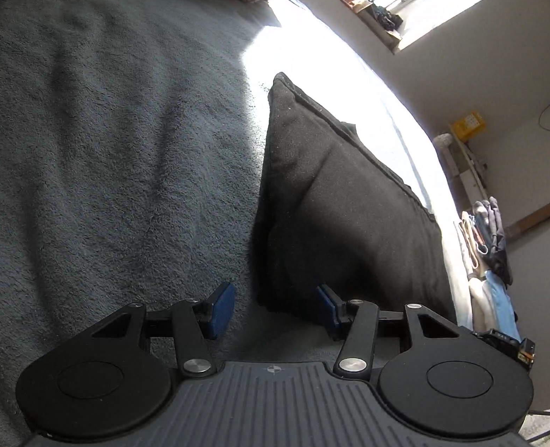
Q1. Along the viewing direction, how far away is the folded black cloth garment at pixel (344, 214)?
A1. ~26.3 centimetres.

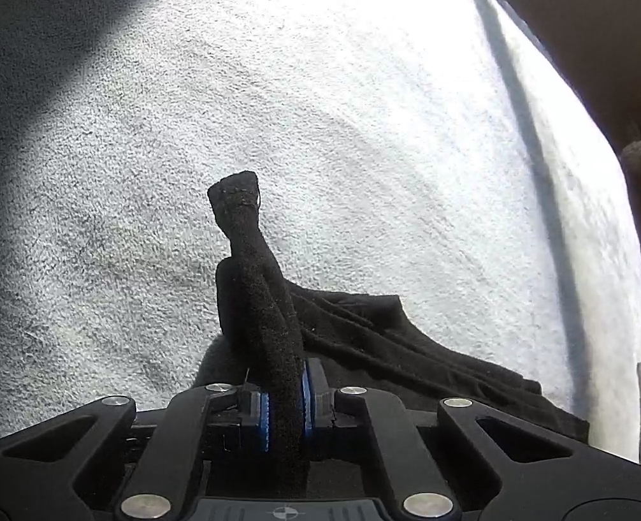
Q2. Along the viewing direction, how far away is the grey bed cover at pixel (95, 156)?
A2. ~18.5 centimetres.

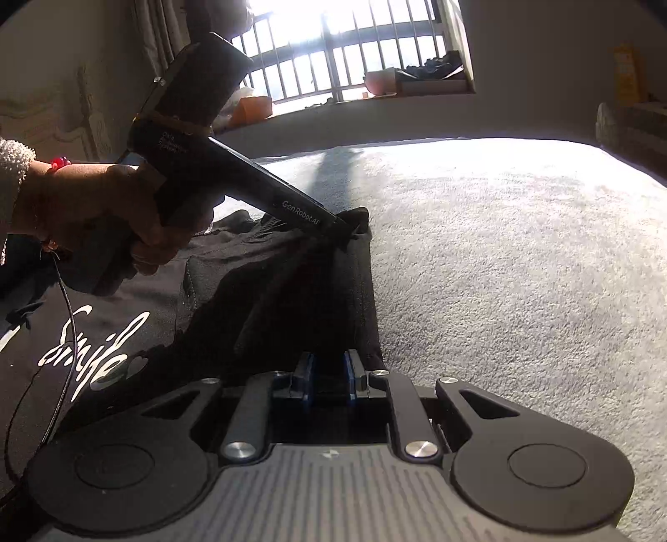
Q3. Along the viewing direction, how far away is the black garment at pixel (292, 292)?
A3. ~18.2 centimetres.

